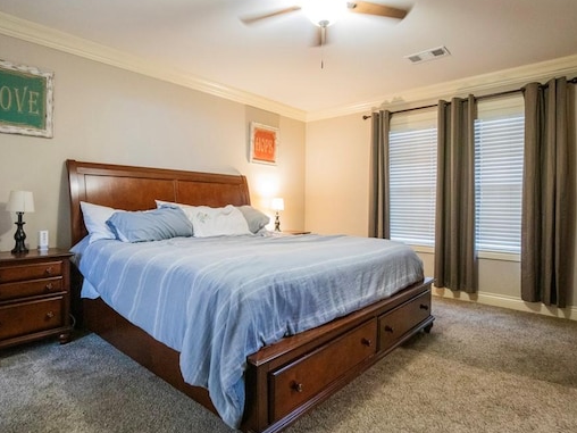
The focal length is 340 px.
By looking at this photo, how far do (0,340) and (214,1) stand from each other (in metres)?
2.73

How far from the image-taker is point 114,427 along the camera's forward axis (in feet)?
5.28

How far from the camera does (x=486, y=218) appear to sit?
3.95 metres

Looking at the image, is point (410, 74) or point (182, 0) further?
point (410, 74)

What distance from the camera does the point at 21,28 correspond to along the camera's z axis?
2533 mm

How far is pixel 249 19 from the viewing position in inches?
102

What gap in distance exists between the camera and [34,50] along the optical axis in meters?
2.64

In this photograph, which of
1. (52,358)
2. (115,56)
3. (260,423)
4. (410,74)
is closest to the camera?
(260,423)

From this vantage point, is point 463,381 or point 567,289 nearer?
point 463,381

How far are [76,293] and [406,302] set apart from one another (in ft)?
8.75

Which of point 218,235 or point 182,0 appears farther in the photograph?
point 218,235

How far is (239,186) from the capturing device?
4.26 metres

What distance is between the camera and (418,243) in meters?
4.45

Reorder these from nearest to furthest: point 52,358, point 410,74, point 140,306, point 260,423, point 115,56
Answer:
1. point 260,423
2. point 140,306
3. point 52,358
4. point 115,56
5. point 410,74

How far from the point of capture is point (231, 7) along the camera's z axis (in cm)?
242

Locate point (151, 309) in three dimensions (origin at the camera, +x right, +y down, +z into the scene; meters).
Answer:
(-0.75, 0.51, 1.83)

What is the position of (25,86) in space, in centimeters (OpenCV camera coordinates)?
(-213, -105, 259)

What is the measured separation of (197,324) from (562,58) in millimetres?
4090

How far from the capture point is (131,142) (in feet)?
10.9

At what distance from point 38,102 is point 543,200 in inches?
185

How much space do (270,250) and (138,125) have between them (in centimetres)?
213

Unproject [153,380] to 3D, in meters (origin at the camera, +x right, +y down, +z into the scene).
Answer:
(-0.82, 0.99, 2.05)

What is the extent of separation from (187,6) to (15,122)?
164cm
